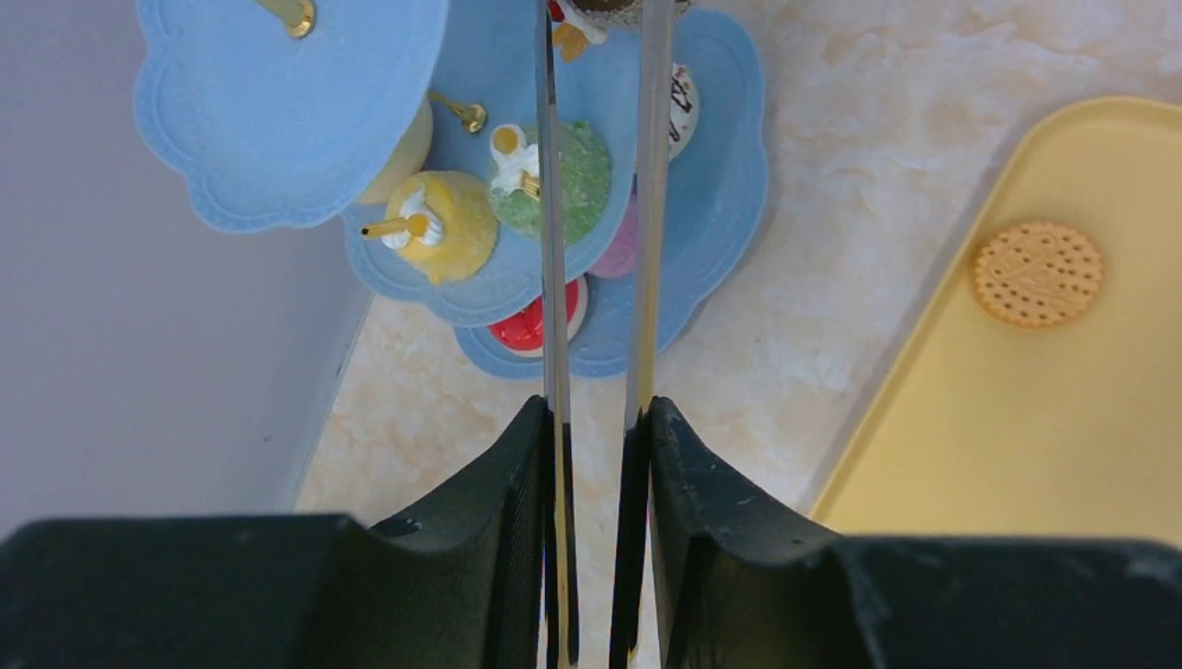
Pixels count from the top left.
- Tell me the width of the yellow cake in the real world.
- In reality, the yellow cake is 5 centimetres wide.
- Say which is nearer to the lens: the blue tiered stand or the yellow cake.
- Looking at the blue tiered stand and the yellow cake, the camera sits closer to the blue tiered stand.
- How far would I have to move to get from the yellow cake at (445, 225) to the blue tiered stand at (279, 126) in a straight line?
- The distance separating the yellow cake and the blue tiered stand is roughly 8 centimetres.
